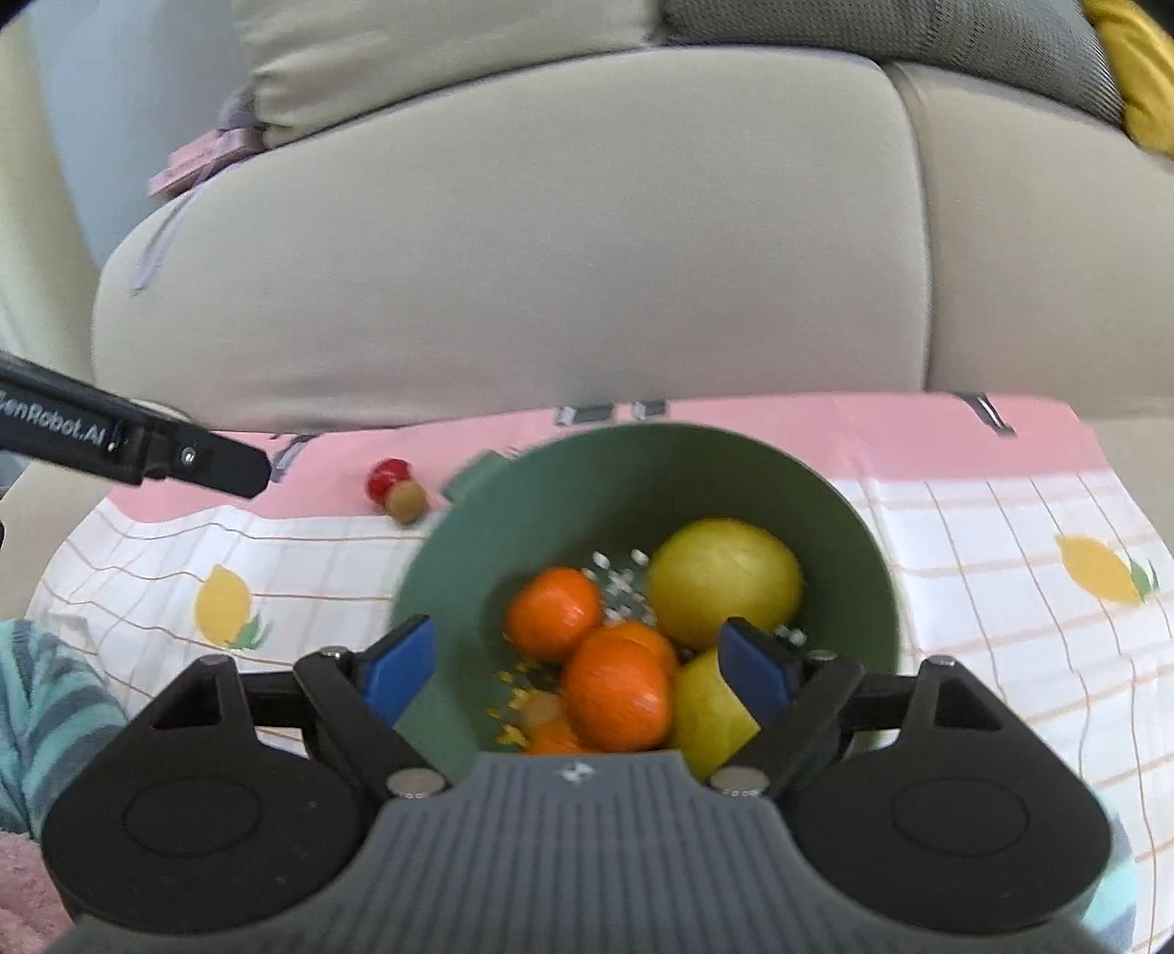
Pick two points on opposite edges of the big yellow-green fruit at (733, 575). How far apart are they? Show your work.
Actual span ≈ 6.7 cm
Endpoints: (648, 599), (795, 559)
Span in the image = √((795 - 648)² + (599 - 559)²) = 152 px
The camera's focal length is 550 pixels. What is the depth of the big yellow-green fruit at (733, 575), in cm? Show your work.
Depth = focal length × actual span / span in the image = 550 × 6.7 / 152 = 24.2 cm
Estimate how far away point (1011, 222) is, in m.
0.299
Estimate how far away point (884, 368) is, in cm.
37.6
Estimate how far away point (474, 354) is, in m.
0.424
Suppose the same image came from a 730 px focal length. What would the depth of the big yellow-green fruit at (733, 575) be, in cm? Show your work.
Depth = focal length × actual span / span in the image = 730 × 6.7 / 152 = 32.2 cm
